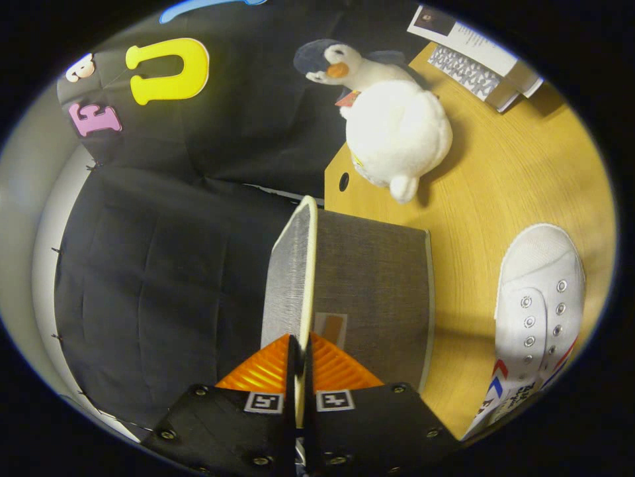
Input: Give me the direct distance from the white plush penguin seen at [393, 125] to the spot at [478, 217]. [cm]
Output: ~15.2 cm
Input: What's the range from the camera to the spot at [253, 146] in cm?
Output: ~70.9 cm
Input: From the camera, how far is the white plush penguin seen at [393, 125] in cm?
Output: ~20.5 cm
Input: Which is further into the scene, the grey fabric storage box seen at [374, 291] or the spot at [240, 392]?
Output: the grey fabric storage box seen at [374, 291]
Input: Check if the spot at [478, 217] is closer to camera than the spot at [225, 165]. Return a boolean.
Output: true
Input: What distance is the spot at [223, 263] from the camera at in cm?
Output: ~87.1 cm
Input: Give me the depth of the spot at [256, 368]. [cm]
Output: ~9.0 cm
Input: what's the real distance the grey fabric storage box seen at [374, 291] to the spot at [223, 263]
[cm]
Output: ~82.8 cm
